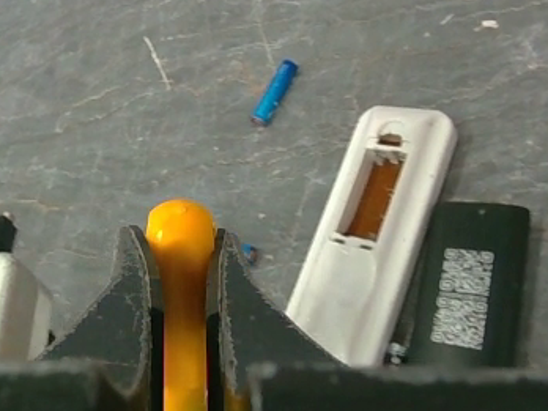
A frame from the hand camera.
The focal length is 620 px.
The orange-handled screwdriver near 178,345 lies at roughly 5.5 inches from the camera.
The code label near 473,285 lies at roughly 10.3 inches from the camera.
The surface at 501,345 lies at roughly 9.9 inches from the camera.
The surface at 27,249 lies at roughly 16.8 inches from the camera.
